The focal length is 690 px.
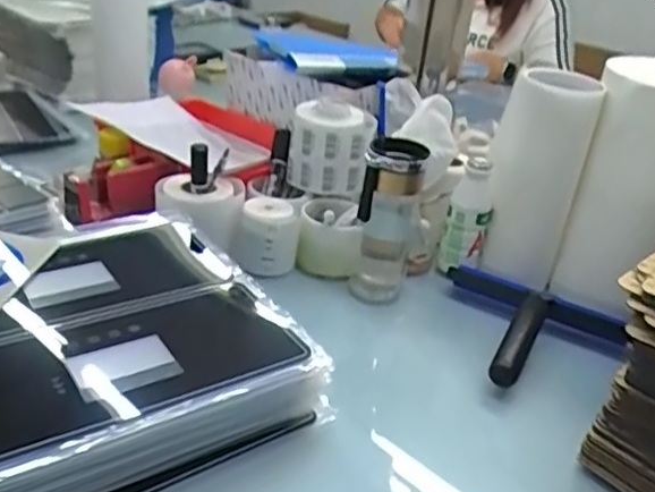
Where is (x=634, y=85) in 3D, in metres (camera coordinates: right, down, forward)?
(0.319, -0.167, 0.728)

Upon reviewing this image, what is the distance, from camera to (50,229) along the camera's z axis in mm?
750

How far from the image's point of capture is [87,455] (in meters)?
0.469

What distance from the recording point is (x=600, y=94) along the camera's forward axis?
76.3cm

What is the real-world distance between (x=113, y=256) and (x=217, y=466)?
25.1 cm

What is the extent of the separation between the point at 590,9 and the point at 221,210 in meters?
1.570

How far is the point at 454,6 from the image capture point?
3.062 feet

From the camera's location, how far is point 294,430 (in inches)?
23.82

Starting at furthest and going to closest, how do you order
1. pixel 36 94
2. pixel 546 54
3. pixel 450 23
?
pixel 546 54, pixel 36 94, pixel 450 23

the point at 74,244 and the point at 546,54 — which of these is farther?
the point at 546,54

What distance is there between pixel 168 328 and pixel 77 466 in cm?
19.8

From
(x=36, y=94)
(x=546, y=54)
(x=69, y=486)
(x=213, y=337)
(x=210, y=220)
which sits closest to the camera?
(x=69, y=486)

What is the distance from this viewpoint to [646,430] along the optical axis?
58.5 centimetres

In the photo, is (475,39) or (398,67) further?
(475,39)

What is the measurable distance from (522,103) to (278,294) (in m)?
0.365

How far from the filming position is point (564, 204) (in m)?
0.829

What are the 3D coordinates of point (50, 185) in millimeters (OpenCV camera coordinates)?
(-387, -85, 958)

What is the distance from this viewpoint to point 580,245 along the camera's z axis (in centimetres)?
83.2

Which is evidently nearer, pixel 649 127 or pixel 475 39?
pixel 649 127

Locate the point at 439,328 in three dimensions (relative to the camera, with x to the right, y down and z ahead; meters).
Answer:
(0.149, 0.110, 0.927)

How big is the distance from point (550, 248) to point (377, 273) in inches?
8.48

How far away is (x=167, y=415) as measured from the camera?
506 mm

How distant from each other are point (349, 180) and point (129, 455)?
0.462m
